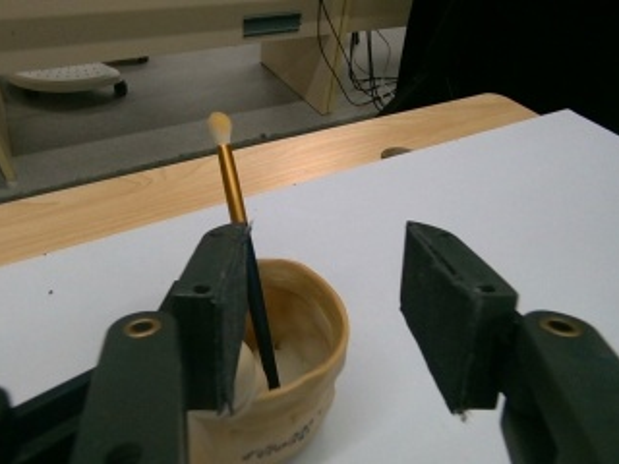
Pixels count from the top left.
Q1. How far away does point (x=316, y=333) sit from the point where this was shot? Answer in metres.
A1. 0.207 metres.

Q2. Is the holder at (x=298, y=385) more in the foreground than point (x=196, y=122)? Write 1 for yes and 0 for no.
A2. 1

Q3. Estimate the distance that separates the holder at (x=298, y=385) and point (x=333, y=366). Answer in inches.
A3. 0.7 inches.

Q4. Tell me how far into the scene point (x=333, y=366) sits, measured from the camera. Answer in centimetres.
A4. 16.7 centimetres.

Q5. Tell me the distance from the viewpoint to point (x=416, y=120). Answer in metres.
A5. 0.521 metres.

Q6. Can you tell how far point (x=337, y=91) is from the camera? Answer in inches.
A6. 66.4 inches.

